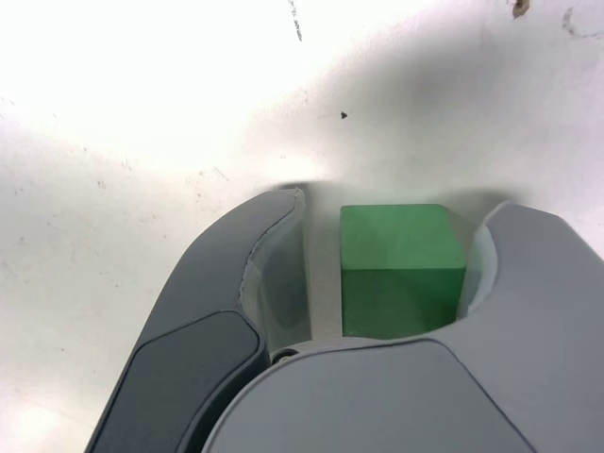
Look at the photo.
Input: Distance of point x=428, y=224 from the lens?
A: 9cm B: 6cm C: 13cm
Output: C
Input: What is the depth value of point x=578, y=36?
A: 20cm B: 11cm
Output: B
Input: Give me the direct distance from point x=492, y=163 to point x=415, y=128.
A: 3cm B: 2cm
Output: A
Input: Check which of point x=368, y=17 and point x=492, y=163 is farther from the camera.
A: point x=368, y=17 B: point x=492, y=163
Output: B
Input: What distance separates point x=328, y=93 from the camera?
A: 26cm B: 13cm
Output: B
Input: Point x=22, y=389 is less than 20cm from camera, true?
A: No B: Yes
Output: A
Input: Quick one: depth of point x=415, y=128?
A: 6cm B: 13cm C: 9cm
Output: B
Input: how far point x=578, y=36 from point x=368, y=17
A: 6cm B: 11cm
Output: A
